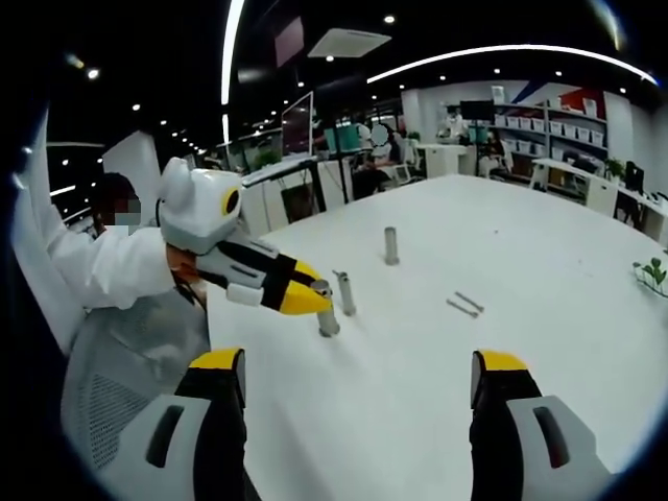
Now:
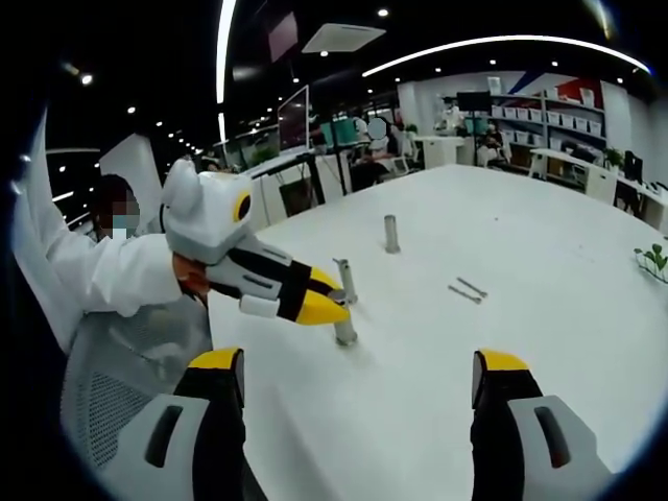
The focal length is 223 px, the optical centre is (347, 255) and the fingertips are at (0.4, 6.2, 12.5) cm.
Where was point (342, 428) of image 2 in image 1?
[339, 432]
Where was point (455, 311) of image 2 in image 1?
[453, 325]
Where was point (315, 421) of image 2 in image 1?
[312, 424]
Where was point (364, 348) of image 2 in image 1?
[361, 356]
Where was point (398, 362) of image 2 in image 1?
[395, 372]
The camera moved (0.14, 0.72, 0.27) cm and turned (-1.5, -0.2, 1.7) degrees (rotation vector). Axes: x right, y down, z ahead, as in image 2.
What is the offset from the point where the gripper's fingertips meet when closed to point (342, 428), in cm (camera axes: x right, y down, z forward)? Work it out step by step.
Same point in image 1: (339, 432)
Lens distortion: too large to triangulate
Depth by eye: about 15.3 cm
Right of the camera: about -0.5 cm
Down from the camera: about 15.3 cm
From the fingertips = (right, down, depth) - fingertips = (-0.5, 15.3, 15.3) - (0.4, 6.2, 12.5) = (-0.9, 9.1, 2.8) cm
Between the fingers? no
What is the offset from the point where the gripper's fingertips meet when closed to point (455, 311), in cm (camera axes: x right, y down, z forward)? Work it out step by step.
Same point in image 1: (453, 325)
Lens distortion: too large to triangulate
Depth by eye: about 24.4 cm
Right of the camera: about 13.2 cm
Down from the camera: about 6.8 cm
From the fingertips = (right, down, depth) - fingertips = (13.2, 6.8, 24.4) - (0.4, 6.2, 12.5) = (12.8, 0.6, 11.9) cm
Between the fingers? no
